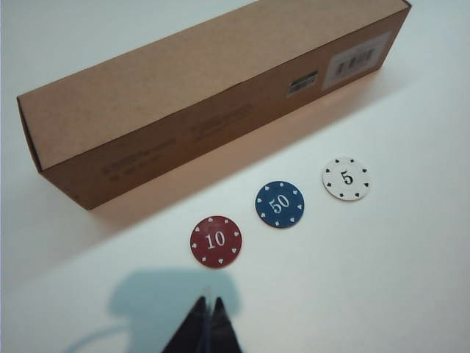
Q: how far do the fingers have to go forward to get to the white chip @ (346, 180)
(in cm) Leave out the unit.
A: 17
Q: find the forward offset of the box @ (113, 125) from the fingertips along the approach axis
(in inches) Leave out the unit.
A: 5
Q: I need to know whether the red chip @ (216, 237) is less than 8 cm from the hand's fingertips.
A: No.
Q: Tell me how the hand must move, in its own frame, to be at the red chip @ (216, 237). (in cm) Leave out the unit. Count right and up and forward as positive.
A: [-1, -8, 13]
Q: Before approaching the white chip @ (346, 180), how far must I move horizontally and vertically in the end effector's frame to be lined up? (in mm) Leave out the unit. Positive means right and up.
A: [94, -55]
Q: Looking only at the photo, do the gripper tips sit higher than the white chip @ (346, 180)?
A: No.
